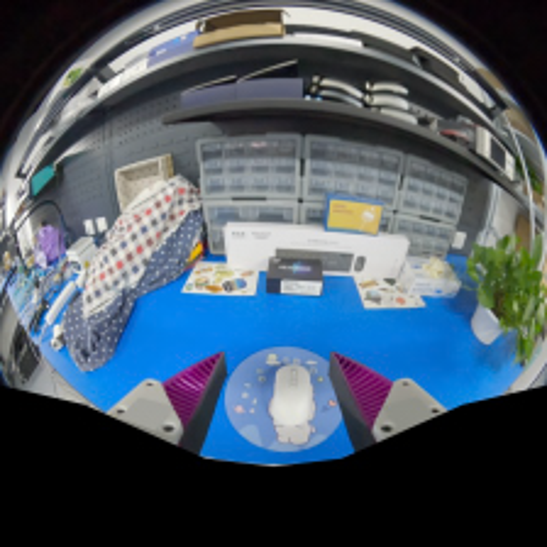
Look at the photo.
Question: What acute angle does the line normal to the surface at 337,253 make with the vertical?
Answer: 90 degrees

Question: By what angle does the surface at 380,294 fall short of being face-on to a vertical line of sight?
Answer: 1 degree

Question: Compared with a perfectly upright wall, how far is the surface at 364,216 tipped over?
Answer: 0 degrees

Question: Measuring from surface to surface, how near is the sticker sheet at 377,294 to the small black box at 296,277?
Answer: 11cm

